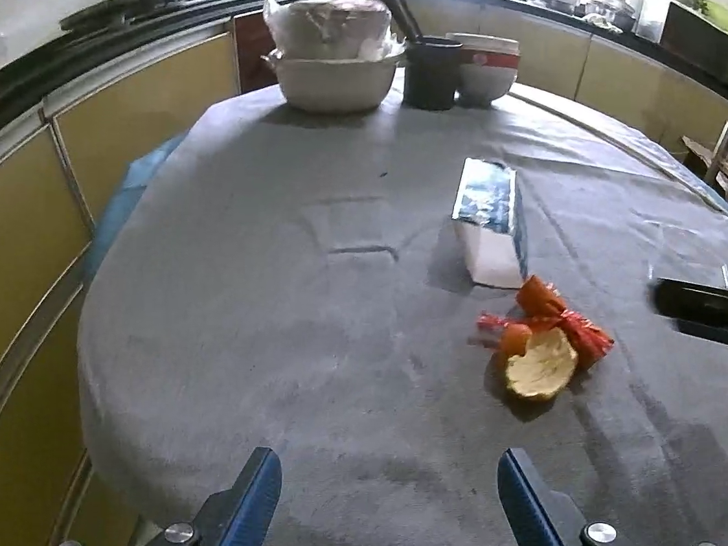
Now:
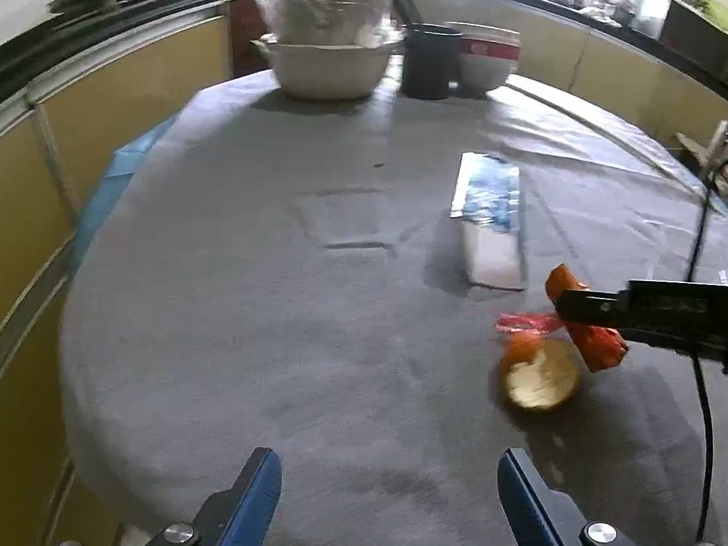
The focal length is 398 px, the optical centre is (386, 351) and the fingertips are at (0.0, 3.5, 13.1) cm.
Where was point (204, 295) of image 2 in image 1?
[215, 299]
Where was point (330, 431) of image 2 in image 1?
[333, 423]
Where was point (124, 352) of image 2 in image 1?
[136, 353]
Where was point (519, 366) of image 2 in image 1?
[517, 359]
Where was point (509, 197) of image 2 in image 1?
[506, 199]
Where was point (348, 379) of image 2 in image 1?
[352, 375]
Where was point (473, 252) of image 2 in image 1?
[474, 254]
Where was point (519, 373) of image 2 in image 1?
[517, 365]
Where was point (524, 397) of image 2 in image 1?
[523, 387]
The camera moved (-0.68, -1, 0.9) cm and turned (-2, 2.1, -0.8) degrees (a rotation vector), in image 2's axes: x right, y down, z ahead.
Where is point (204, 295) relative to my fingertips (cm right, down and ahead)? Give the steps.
In image 1: (215, 299)
Lens distortion: noticeable, but triangulation still works here
With the camera's turn undone = (215, 299) rotated by (2, -2.1, 0.8) degrees = (197, 281)
Parallax in y = 281 - 295 = -14 px
Pixels from centre = 281 - 351 = -70 px
Depth = (focal length * move down - pixels from centre * move ahead) / parallax = (398 * (-1) - (-70) * 0.9) / (-14) = (-398 - (-63)) / (-14) = -335 / (-14) = 23.9 cm
Right of the camera: about -11.8 cm
Down from the camera: about -3.7 cm
From the fingertips = (right, down, depth) - fingertips = (-11.8, -3.7, 23.9) - (0.0, 3.5, 13.1) = (-11.8, -7.2, 10.8) cm
Between the fingers? no
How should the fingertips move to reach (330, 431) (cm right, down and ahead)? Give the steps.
In image 1: (333, 423)
Lens distortion: small
With the camera's turn undone = (333, 423) rotated by (2, -2.1, 0.8) degrees = (318, 408)
Parallax in y = 408 - 431 = -23 px
Pixels from centre = 408 - 351 = 57 px
Depth = (focal length * move down - pixels from centre * move ahead) / parallax = (398 * (-1) - 57 * 0.9) / (-23) = (-398 - 51.3) / (-23) = -449.3 / (-23) = 19.5 cm
Right of the camera = (x - centre x) * depth / focal length = (330 - 386) * 19.5 / 398 = -2.7 cm
Down from the camera = (y - centre y) * depth / focal length = (431 - 351) * 19.5 / 398 = 3.9 cm
From the fingertips = (right, down, depth) - fingertips = (-2.7, 3.9, 19.5) - (0.0, 3.5, 13.1) = (-2.7, 0.4, 6.4) cm
Between the fingers? no
